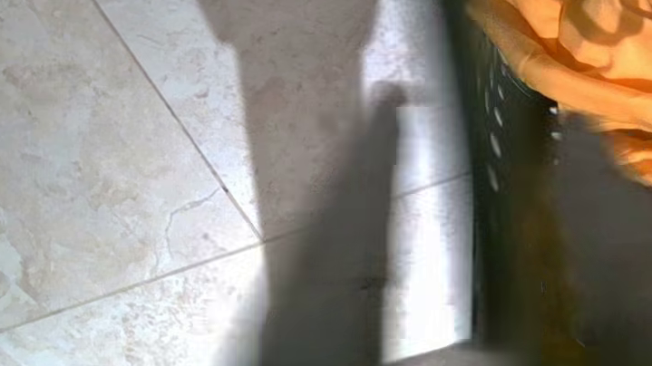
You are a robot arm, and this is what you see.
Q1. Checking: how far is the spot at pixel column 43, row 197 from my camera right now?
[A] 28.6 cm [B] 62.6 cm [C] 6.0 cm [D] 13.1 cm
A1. [B] 62.6 cm

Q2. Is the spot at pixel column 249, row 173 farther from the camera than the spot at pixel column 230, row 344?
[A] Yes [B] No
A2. [B] No

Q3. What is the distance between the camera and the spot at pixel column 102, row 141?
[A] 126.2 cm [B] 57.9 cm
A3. [B] 57.9 cm

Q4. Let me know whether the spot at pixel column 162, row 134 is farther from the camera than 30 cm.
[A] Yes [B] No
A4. [A] Yes

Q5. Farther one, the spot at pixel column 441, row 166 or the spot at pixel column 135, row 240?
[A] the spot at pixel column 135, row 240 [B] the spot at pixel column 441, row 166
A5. [A] the spot at pixel column 135, row 240

